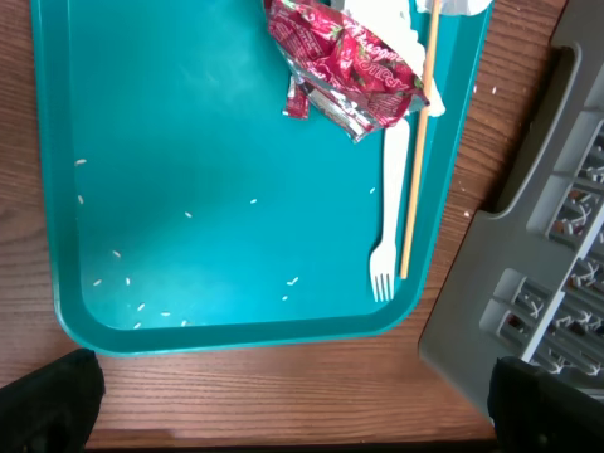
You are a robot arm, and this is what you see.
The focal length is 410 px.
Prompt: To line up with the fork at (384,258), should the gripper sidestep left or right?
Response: right

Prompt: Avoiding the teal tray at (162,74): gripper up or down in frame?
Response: down

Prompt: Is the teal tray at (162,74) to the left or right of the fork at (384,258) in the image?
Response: left

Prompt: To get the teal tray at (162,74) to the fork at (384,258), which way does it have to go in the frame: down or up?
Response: down

